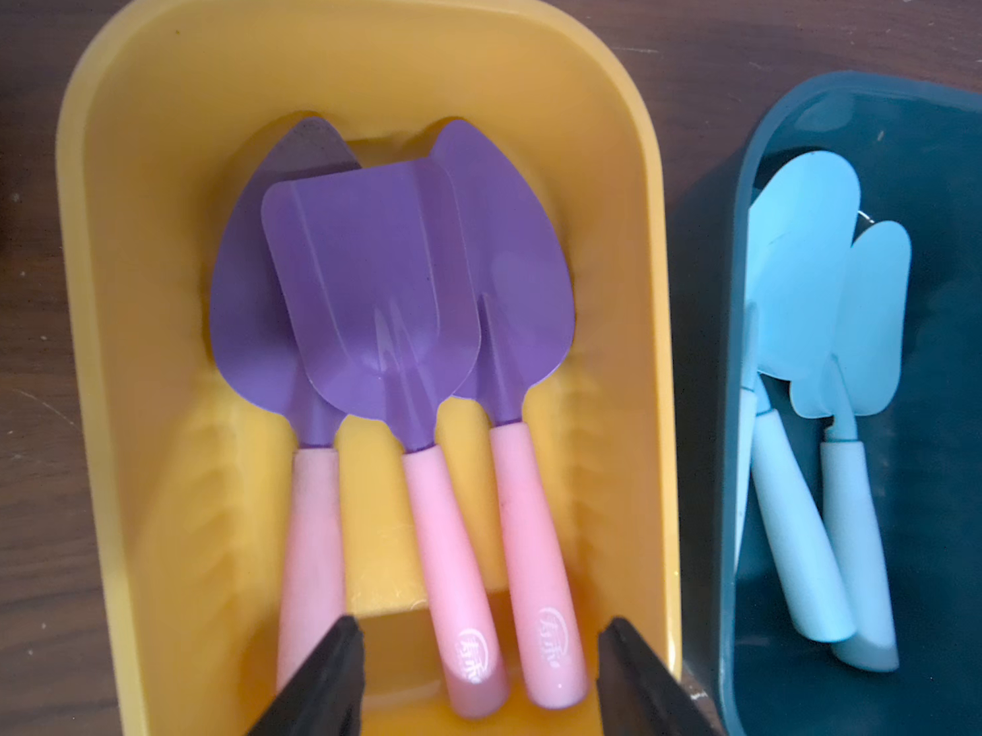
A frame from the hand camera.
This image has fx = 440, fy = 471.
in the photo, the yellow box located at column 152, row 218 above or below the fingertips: above
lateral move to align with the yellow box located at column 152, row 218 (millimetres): 98 left
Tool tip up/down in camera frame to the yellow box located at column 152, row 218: up
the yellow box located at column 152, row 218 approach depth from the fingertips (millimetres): 75
